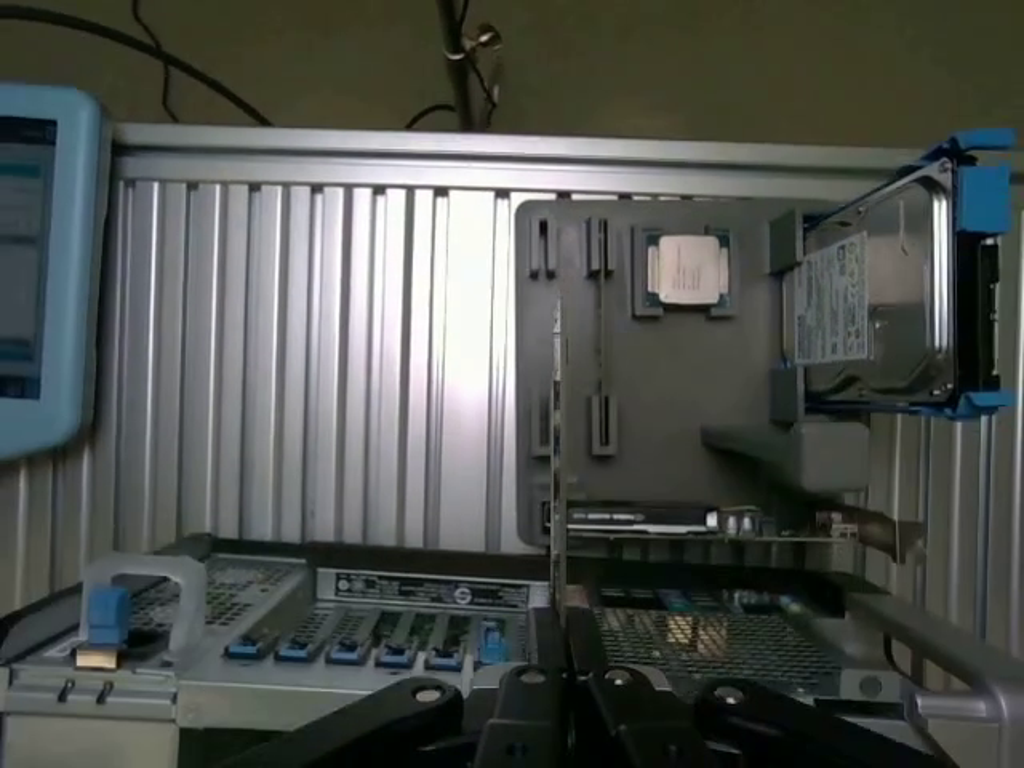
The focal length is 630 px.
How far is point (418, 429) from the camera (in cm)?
40.5
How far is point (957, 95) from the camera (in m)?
1.300
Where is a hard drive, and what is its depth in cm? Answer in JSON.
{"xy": [890, 292], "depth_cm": 28.2}
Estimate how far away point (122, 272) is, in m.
0.404
